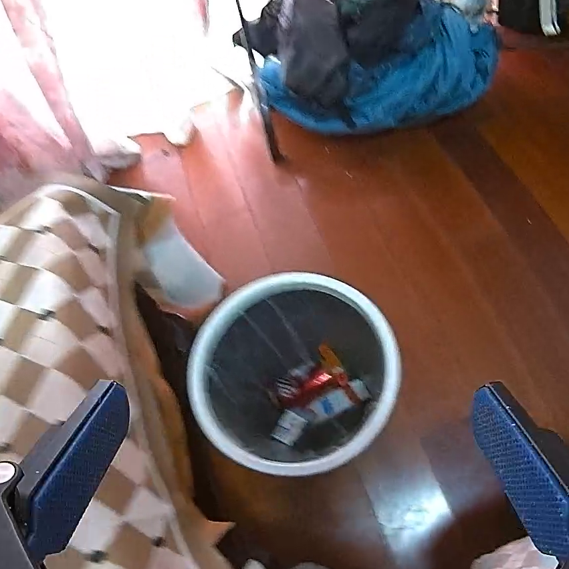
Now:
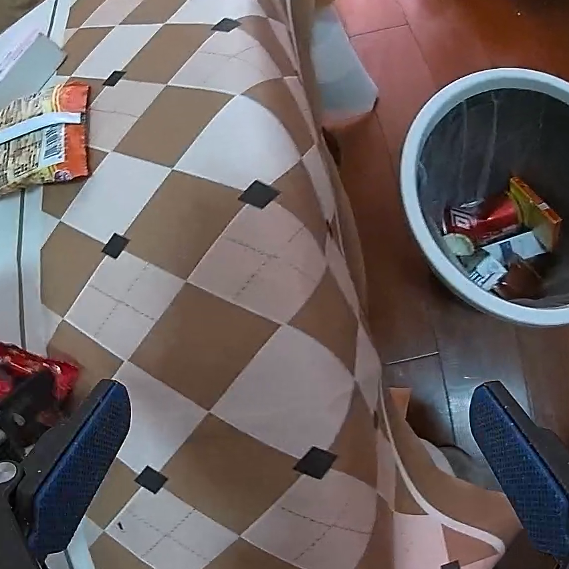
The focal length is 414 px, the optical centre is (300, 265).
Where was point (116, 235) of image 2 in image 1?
[4, 443]
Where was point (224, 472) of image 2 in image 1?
[63, 562]
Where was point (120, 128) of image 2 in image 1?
[1, 380]
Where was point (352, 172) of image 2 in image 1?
hidden
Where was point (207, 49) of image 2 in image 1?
[37, 334]
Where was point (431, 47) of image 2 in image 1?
[267, 227]
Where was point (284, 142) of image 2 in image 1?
[76, 395]
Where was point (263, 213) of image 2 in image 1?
hidden
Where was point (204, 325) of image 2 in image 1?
hidden
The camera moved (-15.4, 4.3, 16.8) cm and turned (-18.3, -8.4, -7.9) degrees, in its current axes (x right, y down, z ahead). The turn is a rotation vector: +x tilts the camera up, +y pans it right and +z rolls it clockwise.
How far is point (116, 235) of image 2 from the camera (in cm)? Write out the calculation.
Match in image 1: (4, 443)
Lens distortion: too large to triangulate
Depth by eye: about 20.1 cm
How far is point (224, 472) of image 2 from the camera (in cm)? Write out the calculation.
Match in image 1: (63, 562)
Lens distortion: too large to triangulate
Depth by eye: about 16.2 cm
